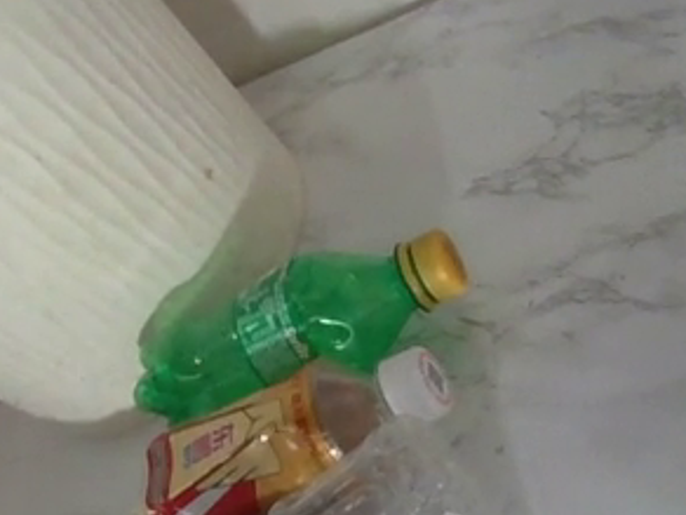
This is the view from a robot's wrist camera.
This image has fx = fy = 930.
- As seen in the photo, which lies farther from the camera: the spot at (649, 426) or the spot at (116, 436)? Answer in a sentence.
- The spot at (116, 436) sits farther back.
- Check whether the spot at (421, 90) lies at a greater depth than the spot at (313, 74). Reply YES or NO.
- NO
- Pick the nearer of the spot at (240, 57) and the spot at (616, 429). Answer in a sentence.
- The spot at (616, 429) is the nearer one.
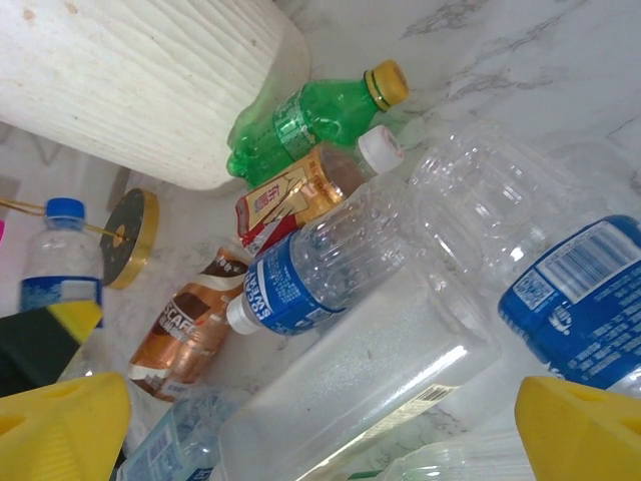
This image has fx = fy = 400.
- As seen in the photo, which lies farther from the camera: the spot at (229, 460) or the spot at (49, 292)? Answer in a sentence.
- The spot at (49, 292) sits farther back.
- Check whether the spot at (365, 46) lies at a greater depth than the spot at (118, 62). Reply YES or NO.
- YES
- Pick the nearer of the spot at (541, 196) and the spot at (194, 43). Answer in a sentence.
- The spot at (541, 196) is the nearer one.
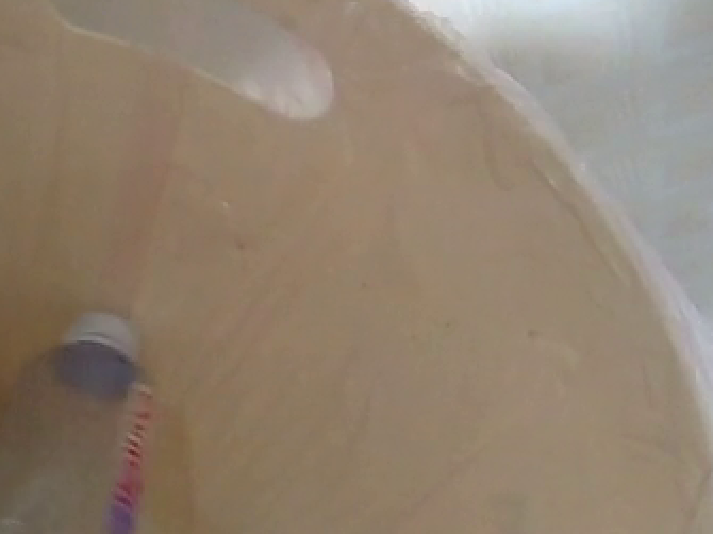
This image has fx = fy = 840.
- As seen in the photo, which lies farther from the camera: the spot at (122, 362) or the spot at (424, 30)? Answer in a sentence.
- The spot at (122, 362) sits farther back.
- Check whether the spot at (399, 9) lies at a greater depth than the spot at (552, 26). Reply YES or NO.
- NO
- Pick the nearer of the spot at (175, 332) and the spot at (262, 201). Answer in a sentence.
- The spot at (262, 201) is the nearer one.
